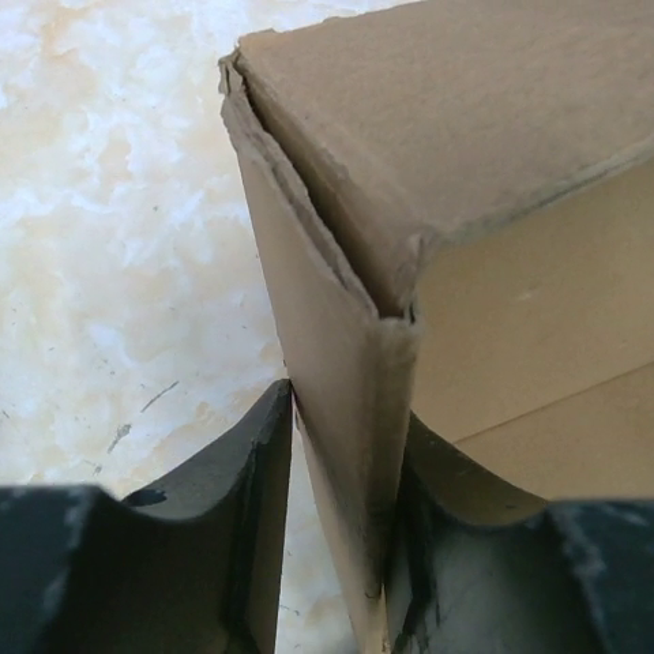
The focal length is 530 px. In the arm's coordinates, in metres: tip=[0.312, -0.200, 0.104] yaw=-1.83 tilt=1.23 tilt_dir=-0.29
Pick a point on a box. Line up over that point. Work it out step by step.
Box: pixel (504, 194)
Where the gripper would land: (337, 396)
Offset right in the picture ≈ 0.014 m
Offset up in the picture ≈ 0.004 m
Picture right, in the arm's axes = (cos(yaw), sin(yaw)) = (cos(-1.83), sin(-1.83)) = (-0.256, -0.967)
Picture up, in the arm's axes = (-sin(yaw), cos(yaw)) = (0.967, -0.256)
Move = offset right × picture right + offset up × picture up = 0.014 × (-0.256, -0.967) + 0.004 × (0.967, -0.256) = (0.000, -0.015) m
New position = tip + move = (0.312, -0.200) + (0.000, -0.015) = (0.312, -0.215) m
Length of the move = √(0.000² + (-0.015)²) = 0.015 m
Lined up before moving (within 0.02 m)? 0.015 < 0.02, so yes
